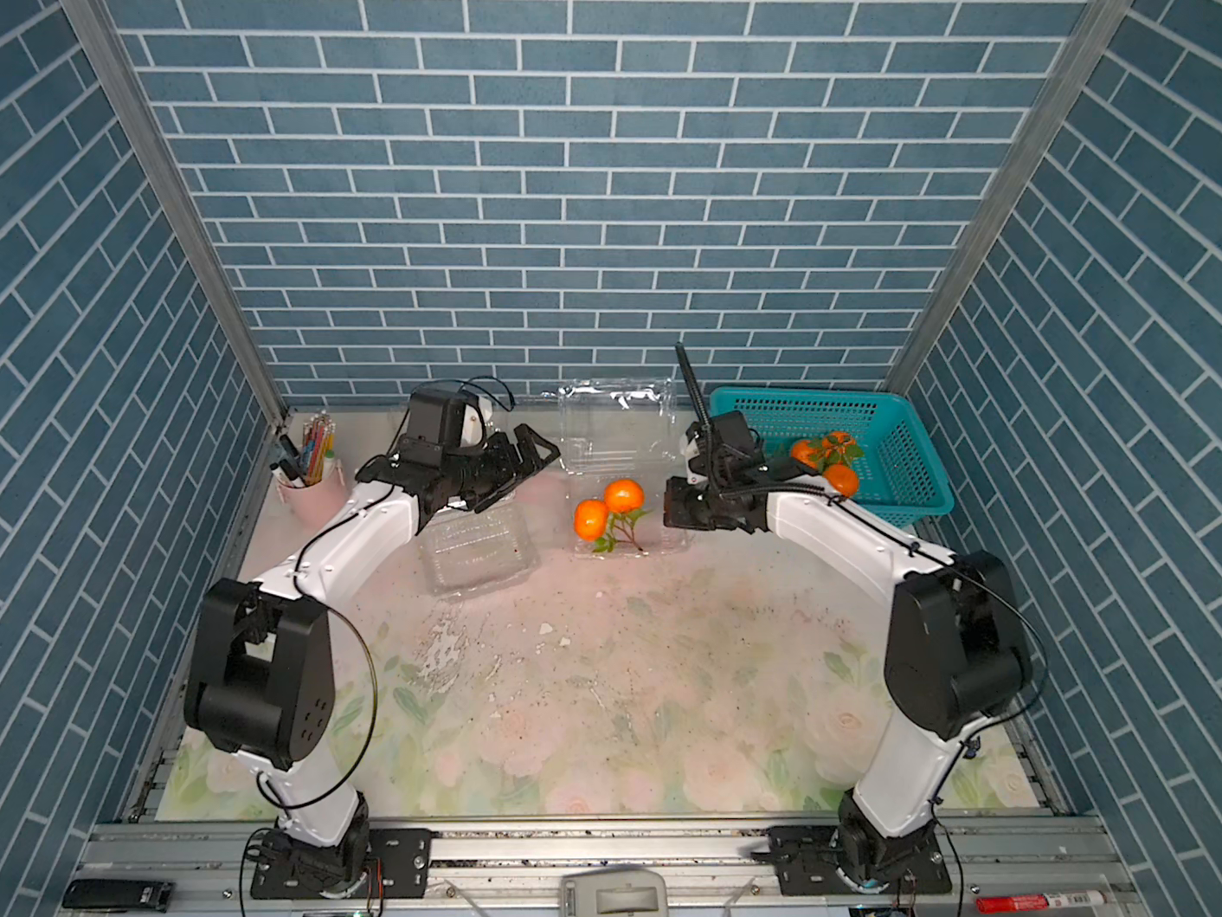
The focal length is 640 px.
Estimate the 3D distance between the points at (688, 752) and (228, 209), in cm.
101.8
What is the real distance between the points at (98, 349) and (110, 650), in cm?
37.6
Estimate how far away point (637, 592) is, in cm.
99.1
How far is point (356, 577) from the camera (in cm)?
56.0
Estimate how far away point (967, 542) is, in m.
1.037
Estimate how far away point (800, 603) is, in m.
0.974
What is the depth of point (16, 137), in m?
0.677
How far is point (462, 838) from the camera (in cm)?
78.0
